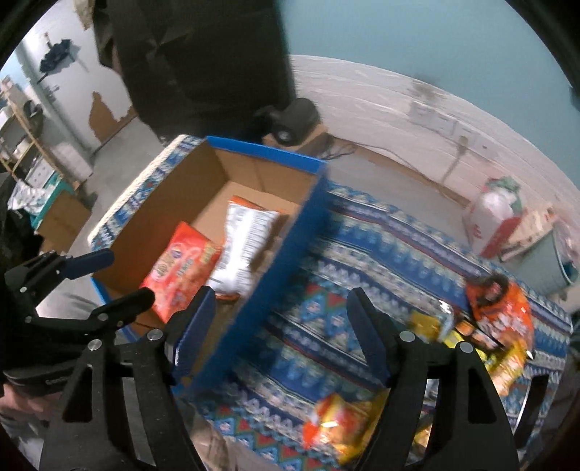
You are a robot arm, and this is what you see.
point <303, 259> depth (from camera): 0.32 m
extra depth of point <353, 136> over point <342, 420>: 0.71 m
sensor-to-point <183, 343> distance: 0.07 m
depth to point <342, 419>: 0.17 m
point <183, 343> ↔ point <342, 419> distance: 0.20 m
